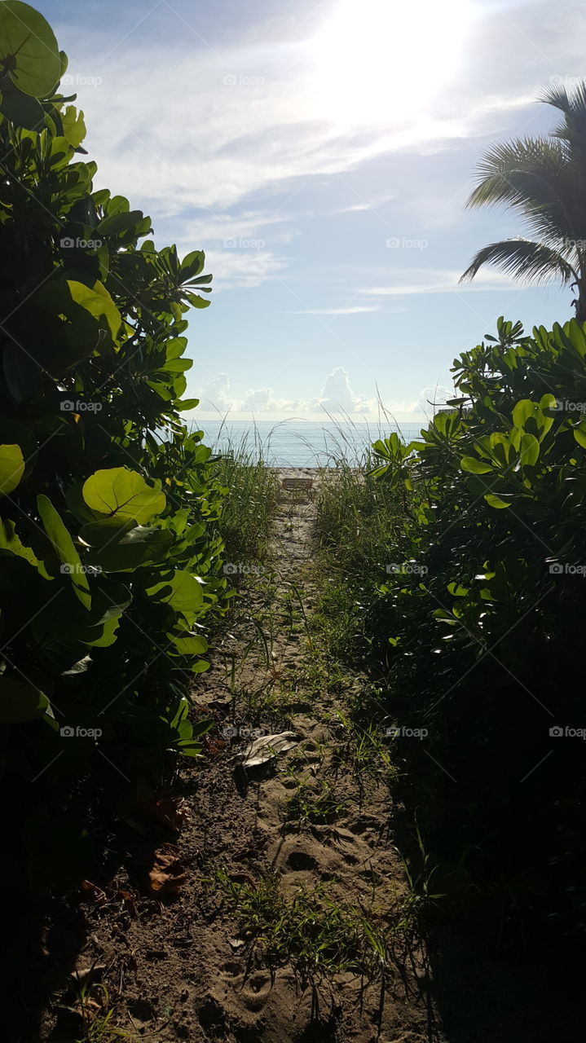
[request] How far is the clump of grass seen at column 306, row 928 from where the picture was taken, in m?
[reply] 1.77
[request] How far is the spot at pixel column 255, row 795 from where the picture was taken, in m?
[reply] 2.27
[request] How far is the large green leaf seen at column 64, row 548 from where the picture was taken, in m?
[reply] 1.01
[request] How far is the spot at pixel column 124, row 388 from where the picture was taken, in m?
[reply] 1.83
[request] How far is the spot at pixel column 566, row 766 from where the picture was taken, in m?
[reply] 1.68
